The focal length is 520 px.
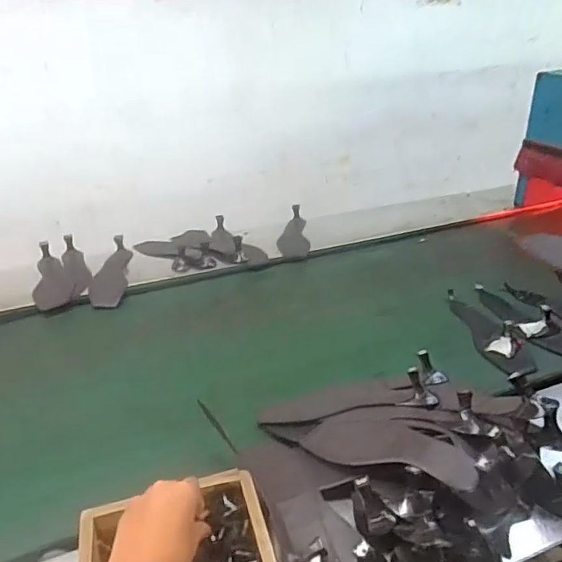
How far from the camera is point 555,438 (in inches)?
23.54

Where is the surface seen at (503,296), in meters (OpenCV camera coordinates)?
(0.439, 0.031, 1.023)

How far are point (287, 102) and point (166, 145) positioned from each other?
50.1 centimetres

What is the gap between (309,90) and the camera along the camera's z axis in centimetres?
204.5

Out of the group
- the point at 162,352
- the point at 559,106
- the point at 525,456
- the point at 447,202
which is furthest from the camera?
the point at 447,202

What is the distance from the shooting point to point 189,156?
6.485 ft

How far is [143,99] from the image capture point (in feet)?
6.161

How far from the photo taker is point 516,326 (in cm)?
92.7

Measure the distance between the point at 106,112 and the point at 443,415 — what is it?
1.629 m

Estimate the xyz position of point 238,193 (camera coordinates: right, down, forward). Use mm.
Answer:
(-169, -348, 2063)

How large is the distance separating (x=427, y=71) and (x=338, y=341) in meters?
1.722

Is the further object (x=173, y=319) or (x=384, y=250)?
(x=384, y=250)

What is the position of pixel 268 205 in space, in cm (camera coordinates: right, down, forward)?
(-5.2, -30.8, 211.2)

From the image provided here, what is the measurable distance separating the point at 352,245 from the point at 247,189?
921 mm

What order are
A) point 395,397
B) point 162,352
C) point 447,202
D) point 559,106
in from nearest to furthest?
point 395,397, point 162,352, point 559,106, point 447,202

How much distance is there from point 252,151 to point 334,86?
419mm

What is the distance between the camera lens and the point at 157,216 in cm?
198.0

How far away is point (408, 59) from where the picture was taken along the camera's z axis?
2148 mm

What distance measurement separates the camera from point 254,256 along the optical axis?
118.1 centimetres

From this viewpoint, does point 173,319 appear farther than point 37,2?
No

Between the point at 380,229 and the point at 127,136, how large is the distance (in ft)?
3.516

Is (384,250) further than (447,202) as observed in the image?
No

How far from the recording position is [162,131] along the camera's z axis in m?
1.923
